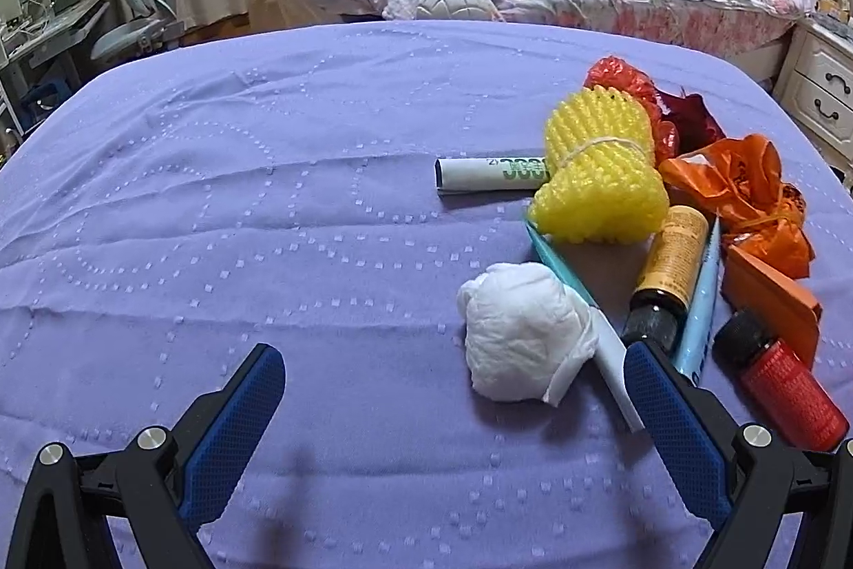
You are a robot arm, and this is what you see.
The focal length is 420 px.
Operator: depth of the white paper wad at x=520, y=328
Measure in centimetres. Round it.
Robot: 12 centimetres
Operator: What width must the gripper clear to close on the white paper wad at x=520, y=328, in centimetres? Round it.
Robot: 4 centimetres
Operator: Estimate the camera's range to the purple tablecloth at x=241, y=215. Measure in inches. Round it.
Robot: 7 inches
